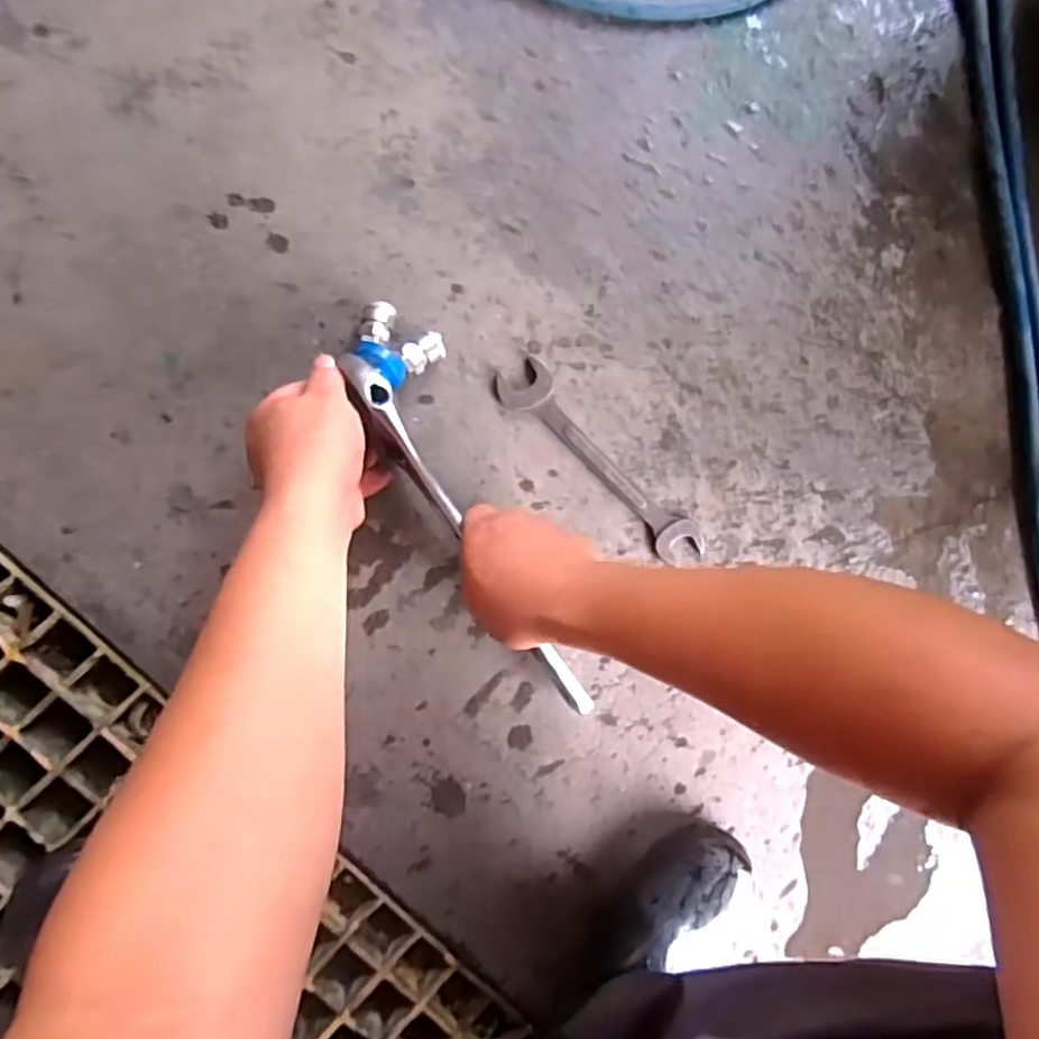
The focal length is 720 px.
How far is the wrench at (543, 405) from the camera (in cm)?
55.0
